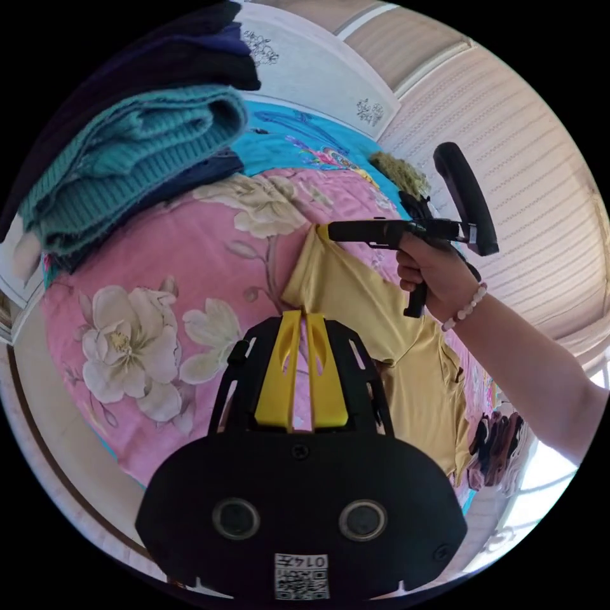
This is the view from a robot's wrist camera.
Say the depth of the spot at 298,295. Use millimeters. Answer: 189 mm.
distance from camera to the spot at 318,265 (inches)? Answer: 9.0 in.
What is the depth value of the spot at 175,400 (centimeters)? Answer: 10.7 cm.
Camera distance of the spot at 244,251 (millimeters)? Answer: 175 mm.
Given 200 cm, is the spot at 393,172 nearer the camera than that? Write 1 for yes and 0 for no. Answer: 1
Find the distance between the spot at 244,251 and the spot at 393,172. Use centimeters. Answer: 93.2 cm.
